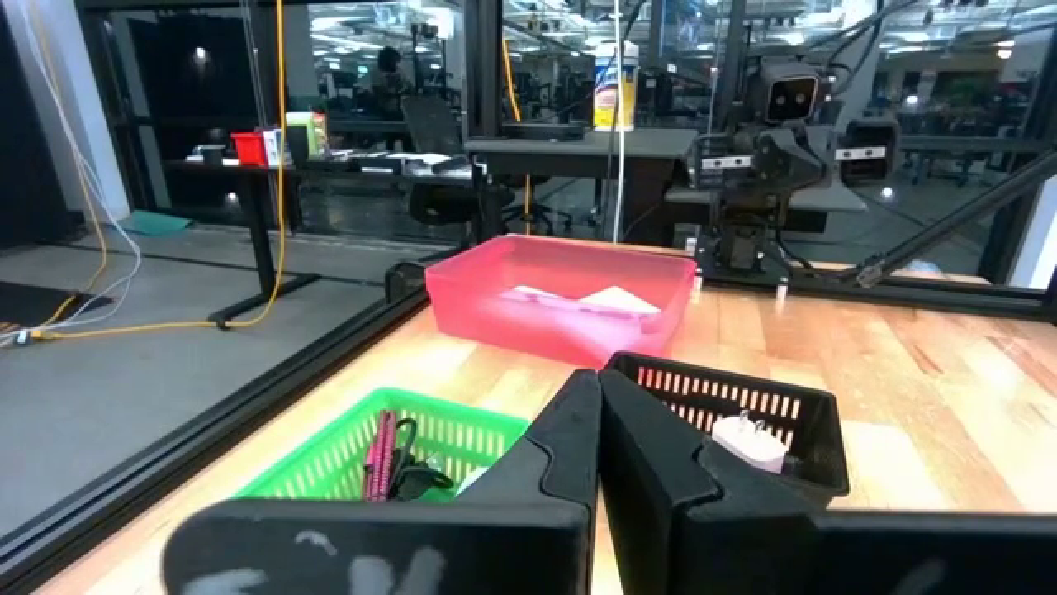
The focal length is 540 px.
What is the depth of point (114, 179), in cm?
407.3
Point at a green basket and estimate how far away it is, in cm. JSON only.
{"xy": [468, 435], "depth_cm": 33.7}
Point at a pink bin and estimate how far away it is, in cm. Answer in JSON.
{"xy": [519, 319], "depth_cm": 52.1}
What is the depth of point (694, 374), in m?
0.403
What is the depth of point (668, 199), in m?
1.047
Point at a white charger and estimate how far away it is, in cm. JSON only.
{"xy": [744, 437], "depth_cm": 32.8}
